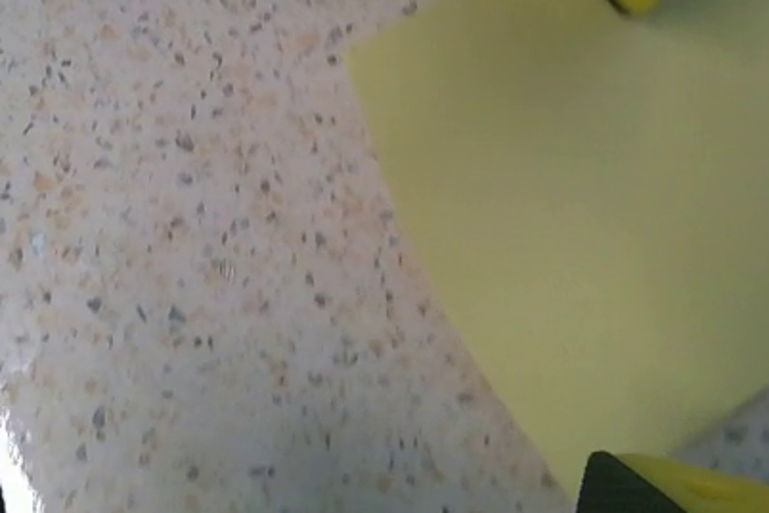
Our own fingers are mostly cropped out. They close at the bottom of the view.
The in-plane displacement between the gripper axis and the paper @ (622, 186) amounts to 7 centimetres to the right and 1 centimetre up.
The paper @ (622, 186) lies ahead of the gripper tips, along the gripper axis, by 7 centimetres.
